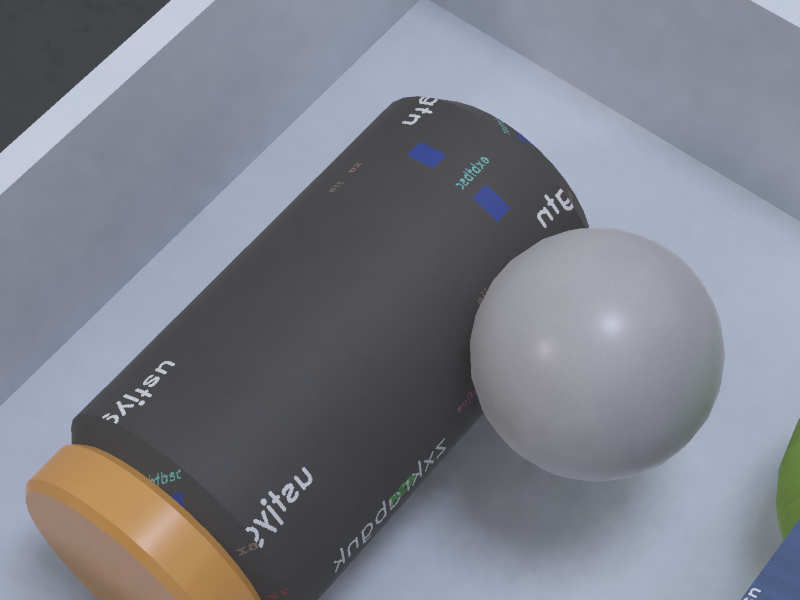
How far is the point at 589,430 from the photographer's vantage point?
1.350ft

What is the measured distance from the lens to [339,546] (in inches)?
17.12

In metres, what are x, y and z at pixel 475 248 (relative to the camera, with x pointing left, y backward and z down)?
(-0.017, -0.449, -0.012)

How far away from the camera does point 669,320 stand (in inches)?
16.18

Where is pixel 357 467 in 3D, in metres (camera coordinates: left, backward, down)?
(0.009, -0.431, 0.037)

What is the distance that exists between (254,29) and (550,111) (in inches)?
3.70

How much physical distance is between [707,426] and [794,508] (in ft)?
0.21

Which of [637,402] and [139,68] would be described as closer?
[637,402]

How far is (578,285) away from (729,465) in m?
0.10

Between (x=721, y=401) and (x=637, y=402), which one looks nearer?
(x=637, y=402)

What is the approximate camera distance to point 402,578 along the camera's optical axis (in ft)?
1.56

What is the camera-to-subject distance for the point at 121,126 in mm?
478

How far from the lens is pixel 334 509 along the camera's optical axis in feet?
1.41

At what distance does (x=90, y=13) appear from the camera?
0.58 meters

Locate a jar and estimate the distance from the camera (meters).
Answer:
(305,372), 0.428 meters

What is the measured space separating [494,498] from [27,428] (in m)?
0.12

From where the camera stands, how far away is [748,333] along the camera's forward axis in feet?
1.67

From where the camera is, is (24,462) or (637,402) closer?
(637,402)
